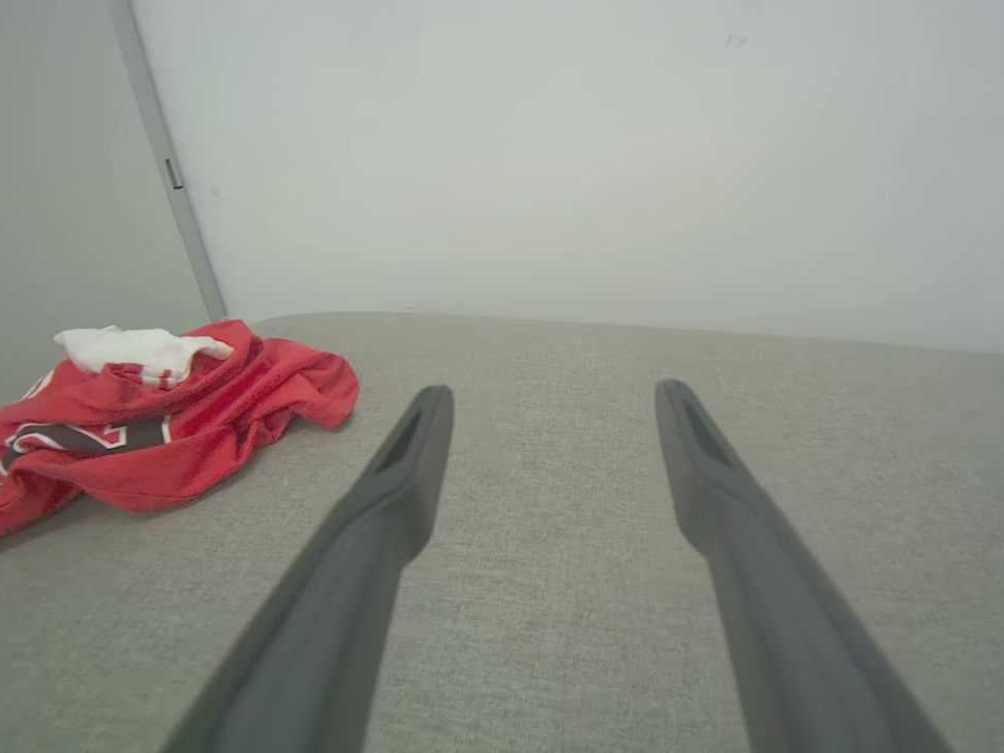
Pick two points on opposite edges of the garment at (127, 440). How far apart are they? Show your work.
Actual size ≈ 7.7 cm
Edge pixels: (108, 365), (145, 511)
Size in pixels = √((145 - 108)² + (511 - 365)²) = 151 px
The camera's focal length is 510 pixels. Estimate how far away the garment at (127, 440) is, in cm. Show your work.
Distance from the camera = focal length · actual size / size in pixels = 510 · 7.7 / 151 = 26.0 cm
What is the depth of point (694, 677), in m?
0.196
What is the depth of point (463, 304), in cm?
68.5
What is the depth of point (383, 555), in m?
0.074
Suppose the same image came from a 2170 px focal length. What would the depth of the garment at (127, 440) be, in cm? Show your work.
Distance from the camera = focal length · actual size / size in pixels = 2170 · 7.7 / 151 = 110.7 cm
